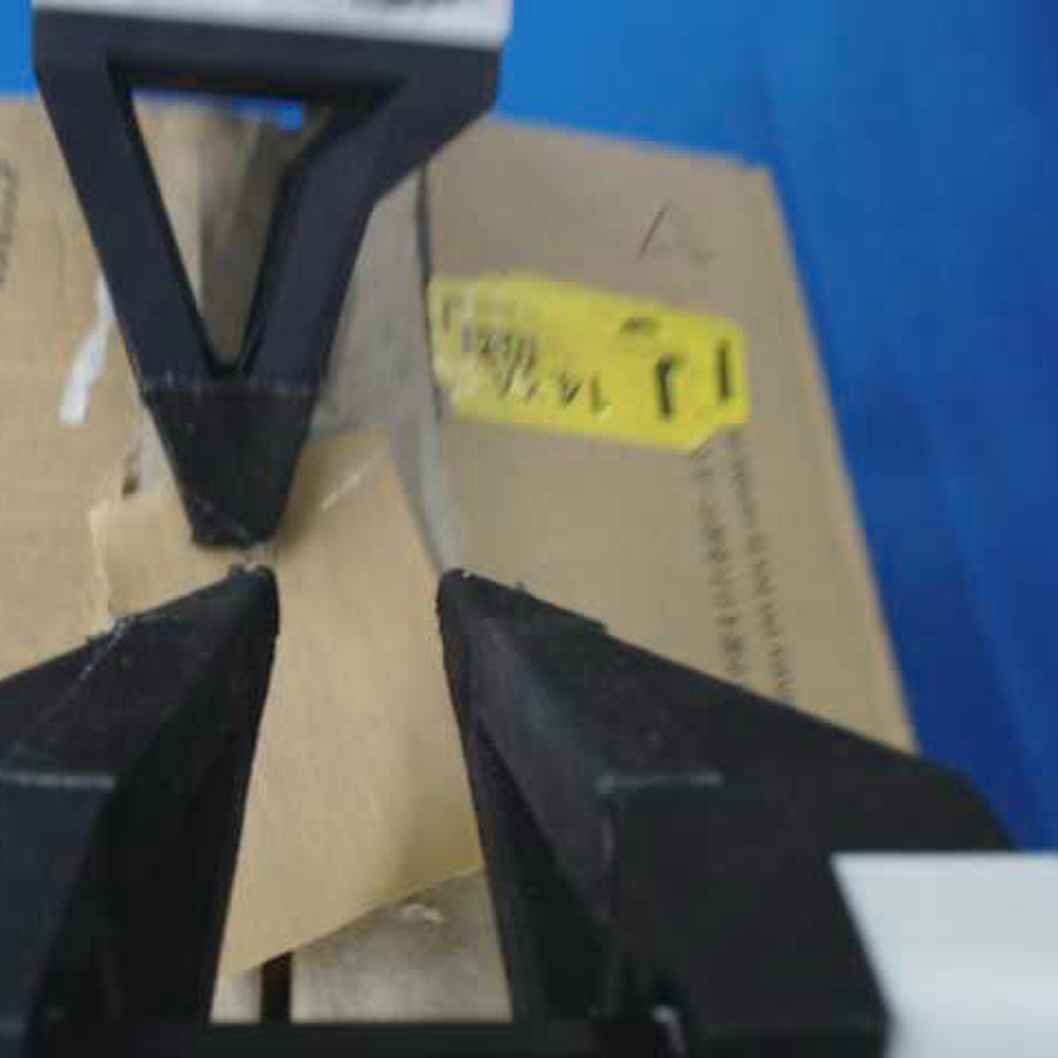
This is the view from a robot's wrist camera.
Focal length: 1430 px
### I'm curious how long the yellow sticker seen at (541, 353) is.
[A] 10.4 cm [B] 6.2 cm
B

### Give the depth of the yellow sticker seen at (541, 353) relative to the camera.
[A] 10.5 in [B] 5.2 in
A

